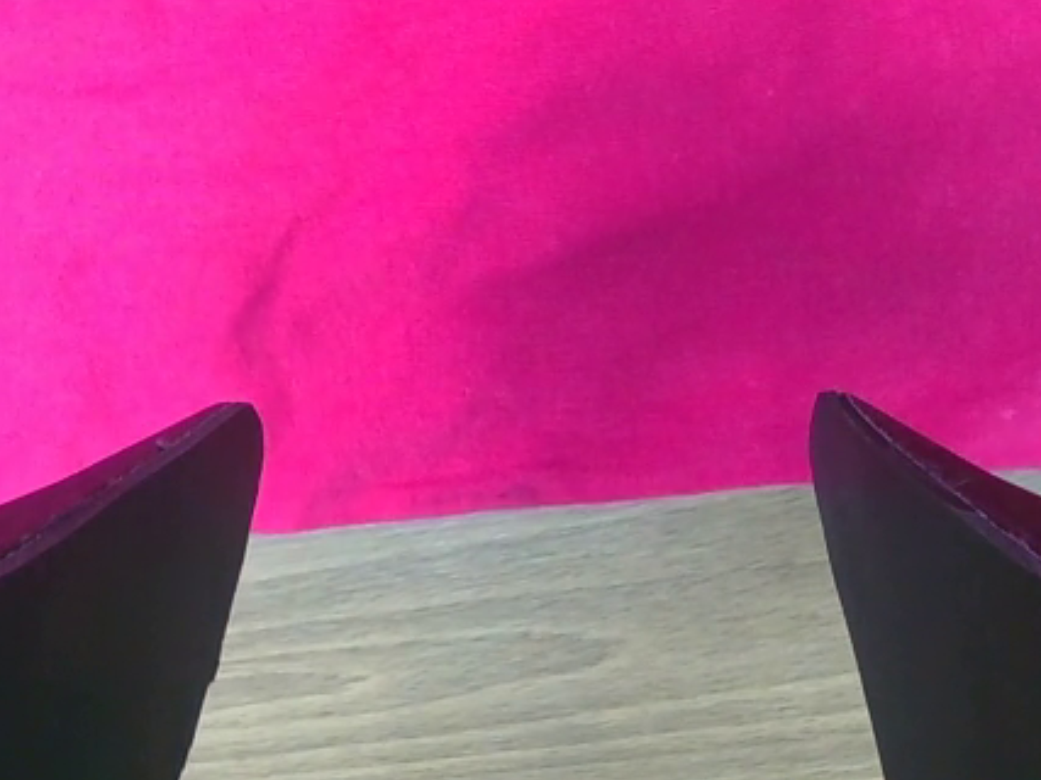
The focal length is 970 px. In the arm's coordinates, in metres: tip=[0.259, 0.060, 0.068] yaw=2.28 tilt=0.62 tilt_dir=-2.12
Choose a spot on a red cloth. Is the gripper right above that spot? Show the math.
Red cloth: pixel (520, 96)
Spot straight below the gripper: (587, 331)
Error right in the image ≈ -0.011 m
Error up in the image ≈ 0.045 m
Image right, in the arm's axes = (cos(yaw), sin(yaw)) = (cos(2.28), sin(2.28)) = (-0.651, 0.759)
Image up, in the arm's axes = (-sin(yaw), cos(yaw)) = (-0.759, -0.651)
Move = error right * image right + error up * image up = -0.011 * (-0.651, 0.759) + 0.045 * (-0.759, -0.651) = (-0.027, -0.038) m
New position = tip + move = (0.259, 0.060) + (-0.027, -0.038) = (0.232, 0.022) m
Distance to move = sqrt((-0.027)^2 + (-0.038)^2) = 0.047 m
Lined up (within 0.02 m)? 0.047 >= 0.02, so no
